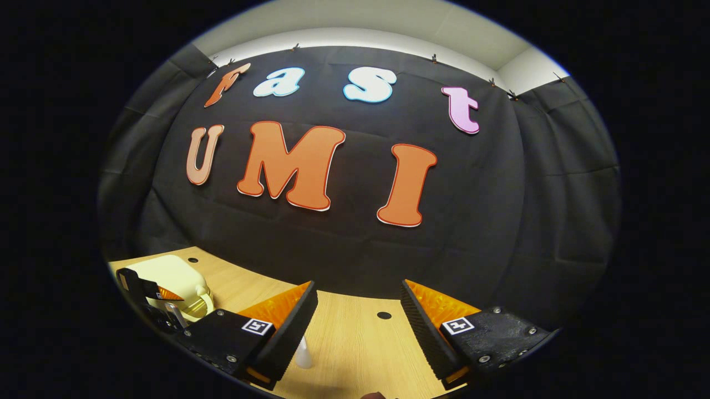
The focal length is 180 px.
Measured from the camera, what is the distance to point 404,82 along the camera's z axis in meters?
0.548

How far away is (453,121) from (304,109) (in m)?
0.571

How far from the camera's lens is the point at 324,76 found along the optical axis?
554 millimetres

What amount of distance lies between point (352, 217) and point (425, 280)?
0.406 m

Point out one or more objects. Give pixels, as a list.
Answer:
- suitcase [166,271]

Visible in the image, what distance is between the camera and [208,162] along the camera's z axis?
0.528 m

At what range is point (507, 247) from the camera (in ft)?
1.880

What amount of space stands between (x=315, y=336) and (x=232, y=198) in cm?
60.7

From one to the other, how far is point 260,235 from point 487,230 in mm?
879

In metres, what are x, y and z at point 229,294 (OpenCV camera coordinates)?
(-0.440, 0.352, 0.422)

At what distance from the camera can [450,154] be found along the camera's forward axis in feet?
1.844

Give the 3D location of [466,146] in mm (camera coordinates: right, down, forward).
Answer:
(419, -256, 559)

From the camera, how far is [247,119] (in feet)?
1.791

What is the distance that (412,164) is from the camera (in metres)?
0.564

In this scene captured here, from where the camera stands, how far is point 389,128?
55.8 cm
